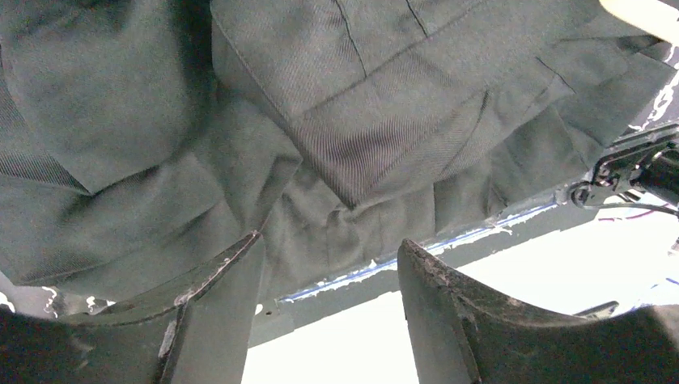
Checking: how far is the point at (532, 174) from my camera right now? Its depth is about 13.7 inches.
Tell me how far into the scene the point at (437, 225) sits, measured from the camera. Somewhere near 13.4 inches.
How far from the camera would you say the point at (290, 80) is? Maybe 5.0 inches.
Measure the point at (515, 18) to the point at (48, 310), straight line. 14.6 inches or so.
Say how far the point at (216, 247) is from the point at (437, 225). It comes to 8.1 inches.
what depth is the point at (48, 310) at I'd estimate 10.6 inches.
